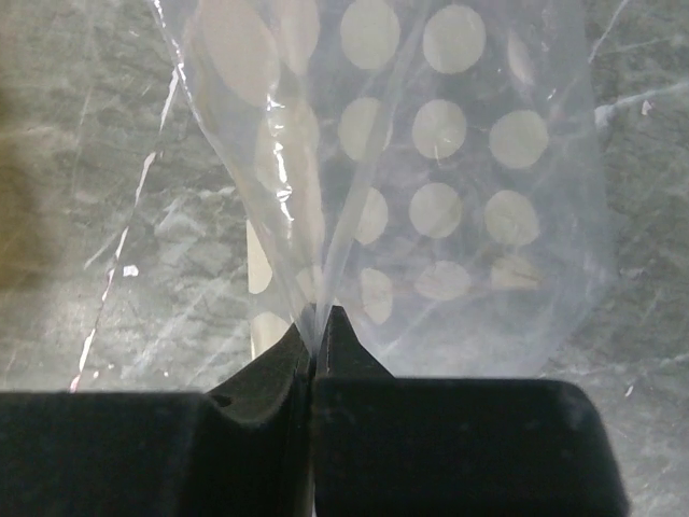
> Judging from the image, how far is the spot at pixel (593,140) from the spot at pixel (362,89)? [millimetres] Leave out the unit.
147
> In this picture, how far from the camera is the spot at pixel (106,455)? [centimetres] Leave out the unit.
3.1
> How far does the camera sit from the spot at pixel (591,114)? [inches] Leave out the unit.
10.9
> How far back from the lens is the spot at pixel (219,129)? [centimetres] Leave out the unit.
24.1
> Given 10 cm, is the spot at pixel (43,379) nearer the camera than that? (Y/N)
N.
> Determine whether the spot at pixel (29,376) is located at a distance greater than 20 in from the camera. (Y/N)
N.
